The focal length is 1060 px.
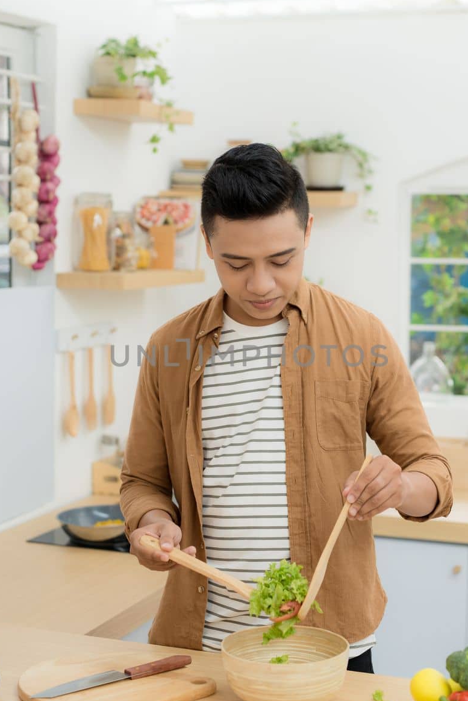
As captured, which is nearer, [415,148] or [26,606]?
[26,606]

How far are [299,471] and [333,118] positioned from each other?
233cm

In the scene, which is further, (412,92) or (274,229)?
(412,92)

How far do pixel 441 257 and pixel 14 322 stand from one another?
67.0 inches

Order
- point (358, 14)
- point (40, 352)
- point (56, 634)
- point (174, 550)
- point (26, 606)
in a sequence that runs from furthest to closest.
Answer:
point (358, 14) > point (40, 352) > point (26, 606) > point (56, 634) > point (174, 550)

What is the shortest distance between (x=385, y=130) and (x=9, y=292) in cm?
155

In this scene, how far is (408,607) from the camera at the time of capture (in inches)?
129

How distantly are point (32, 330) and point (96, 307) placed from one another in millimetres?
398

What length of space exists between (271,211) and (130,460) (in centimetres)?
55

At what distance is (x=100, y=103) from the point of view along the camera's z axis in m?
3.22

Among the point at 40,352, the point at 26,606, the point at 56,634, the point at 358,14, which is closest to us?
the point at 56,634

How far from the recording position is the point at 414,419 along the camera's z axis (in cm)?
181

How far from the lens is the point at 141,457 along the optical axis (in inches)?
75.3

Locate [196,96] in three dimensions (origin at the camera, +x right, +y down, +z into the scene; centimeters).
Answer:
(-14, -96, 403)

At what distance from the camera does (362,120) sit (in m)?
3.82

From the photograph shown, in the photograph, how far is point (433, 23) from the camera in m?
3.68

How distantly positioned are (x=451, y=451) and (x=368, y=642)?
1837 millimetres

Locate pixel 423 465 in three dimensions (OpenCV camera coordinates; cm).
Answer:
(31, 19, 172)

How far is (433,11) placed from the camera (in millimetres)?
3660

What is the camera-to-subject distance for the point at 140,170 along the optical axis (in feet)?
12.3

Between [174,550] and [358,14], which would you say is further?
[358,14]

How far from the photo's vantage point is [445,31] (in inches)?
145

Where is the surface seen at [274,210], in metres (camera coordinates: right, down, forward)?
(0.06, -0.22, 1.66)
